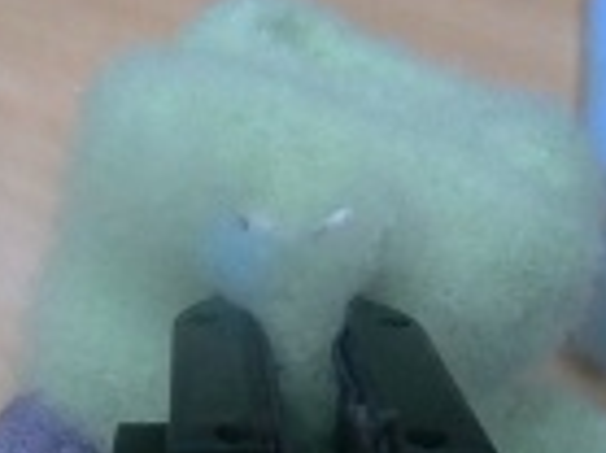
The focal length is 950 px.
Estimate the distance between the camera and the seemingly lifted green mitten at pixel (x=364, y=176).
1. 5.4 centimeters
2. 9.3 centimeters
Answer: 2
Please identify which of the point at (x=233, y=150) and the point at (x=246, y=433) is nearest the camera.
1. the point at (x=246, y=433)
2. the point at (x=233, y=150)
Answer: 1
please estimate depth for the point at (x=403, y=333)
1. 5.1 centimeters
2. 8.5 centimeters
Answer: 2
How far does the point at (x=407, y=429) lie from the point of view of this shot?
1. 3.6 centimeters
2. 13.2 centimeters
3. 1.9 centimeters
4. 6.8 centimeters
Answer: 4
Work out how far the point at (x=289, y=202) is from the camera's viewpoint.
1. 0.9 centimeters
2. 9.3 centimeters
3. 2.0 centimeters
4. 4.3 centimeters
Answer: 2
